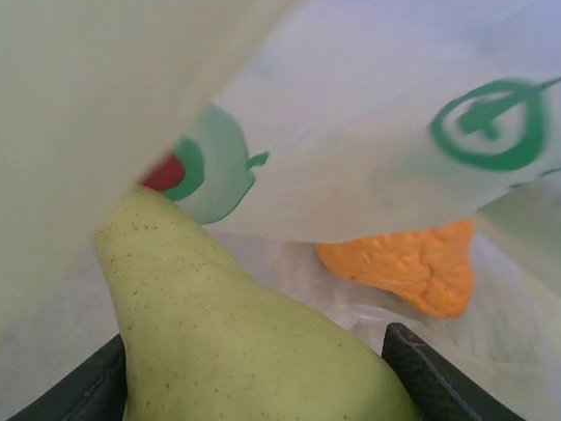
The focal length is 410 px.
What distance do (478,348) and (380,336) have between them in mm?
54

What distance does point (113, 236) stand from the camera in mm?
95

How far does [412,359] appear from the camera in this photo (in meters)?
0.08

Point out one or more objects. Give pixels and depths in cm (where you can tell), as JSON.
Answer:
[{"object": "pale green pear-shaped fruit", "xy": [239, 340], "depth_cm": 7.7}, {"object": "plastic bag", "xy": [416, 71]}, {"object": "orange fruit", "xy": [411, 262], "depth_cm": 16.2}]

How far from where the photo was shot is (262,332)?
0.259ft

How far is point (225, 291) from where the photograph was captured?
0.09 m

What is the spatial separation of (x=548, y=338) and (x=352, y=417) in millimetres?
194

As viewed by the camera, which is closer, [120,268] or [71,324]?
[120,268]

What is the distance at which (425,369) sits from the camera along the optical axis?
0.07 meters

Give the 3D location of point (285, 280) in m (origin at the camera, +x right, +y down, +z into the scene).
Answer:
(0.002, 0.031, 0.180)

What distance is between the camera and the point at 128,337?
0.08 metres

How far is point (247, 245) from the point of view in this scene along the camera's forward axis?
182mm

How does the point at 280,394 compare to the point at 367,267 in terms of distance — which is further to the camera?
the point at 367,267

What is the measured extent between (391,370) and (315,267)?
0.342ft

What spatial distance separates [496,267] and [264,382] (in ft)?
0.66

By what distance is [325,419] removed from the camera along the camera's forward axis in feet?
0.23

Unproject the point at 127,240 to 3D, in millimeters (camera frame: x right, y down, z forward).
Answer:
(-36, 7, 93)

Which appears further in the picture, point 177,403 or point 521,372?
point 521,372
